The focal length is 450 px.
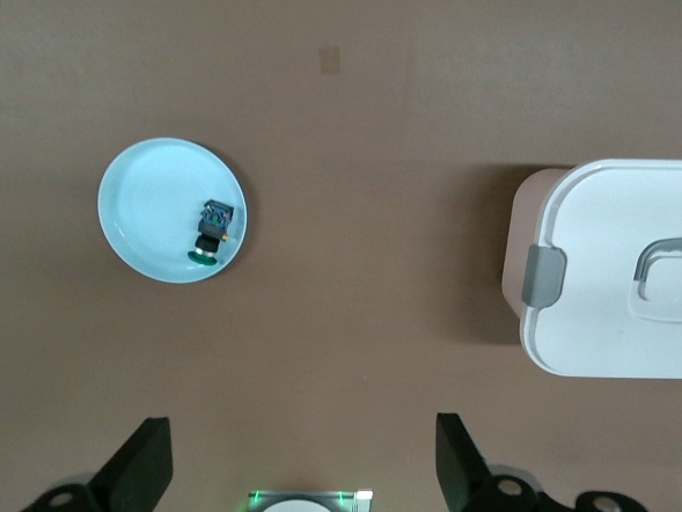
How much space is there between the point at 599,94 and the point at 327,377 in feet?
1.698

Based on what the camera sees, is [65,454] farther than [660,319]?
Yes

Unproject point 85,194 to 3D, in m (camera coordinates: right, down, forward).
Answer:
(-0.330, -0.080, 0.569)

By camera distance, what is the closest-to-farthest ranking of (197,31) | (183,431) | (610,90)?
(197,31)
(610,90)
(183,431)

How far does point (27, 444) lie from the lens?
0.679 m

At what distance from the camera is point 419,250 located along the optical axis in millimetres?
604

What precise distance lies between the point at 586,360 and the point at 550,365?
0.126 feet

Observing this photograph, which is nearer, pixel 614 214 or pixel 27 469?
pixel 614 214

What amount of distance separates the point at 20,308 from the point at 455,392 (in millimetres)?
634

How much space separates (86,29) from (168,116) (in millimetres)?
130

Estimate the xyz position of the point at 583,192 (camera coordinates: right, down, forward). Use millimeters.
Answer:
(232, -61, 430)

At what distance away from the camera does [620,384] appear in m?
0.676

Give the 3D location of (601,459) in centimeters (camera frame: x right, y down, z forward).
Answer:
(41.6, 32.4, 71.7)

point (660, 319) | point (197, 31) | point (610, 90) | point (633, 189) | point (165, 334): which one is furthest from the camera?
point (165, 334)

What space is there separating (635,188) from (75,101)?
62.5 centimetres

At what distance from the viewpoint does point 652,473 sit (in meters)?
0.728

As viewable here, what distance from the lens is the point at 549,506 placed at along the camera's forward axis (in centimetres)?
10.3

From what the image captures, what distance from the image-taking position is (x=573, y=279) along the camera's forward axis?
0.457m

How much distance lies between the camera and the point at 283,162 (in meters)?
0.565

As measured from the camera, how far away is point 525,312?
0.480m

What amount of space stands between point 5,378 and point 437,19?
0.766 metres

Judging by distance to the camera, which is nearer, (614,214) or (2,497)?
(614,214)

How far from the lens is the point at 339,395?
0.669 metres
